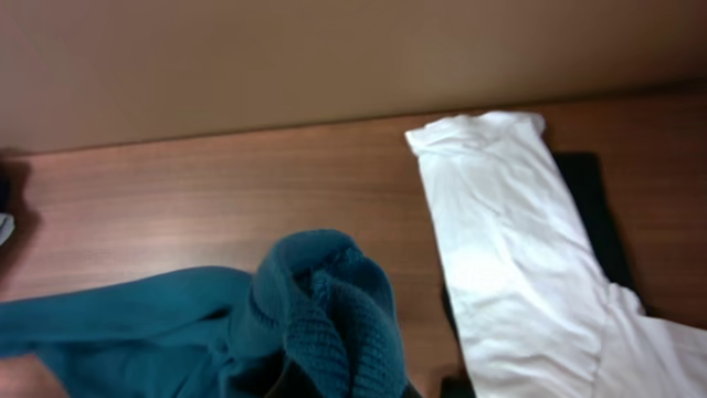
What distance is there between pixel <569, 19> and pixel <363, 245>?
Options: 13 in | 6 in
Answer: 13 in
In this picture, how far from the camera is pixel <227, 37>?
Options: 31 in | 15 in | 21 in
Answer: 15 in
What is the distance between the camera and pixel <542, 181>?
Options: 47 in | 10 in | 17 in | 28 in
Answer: 17 in
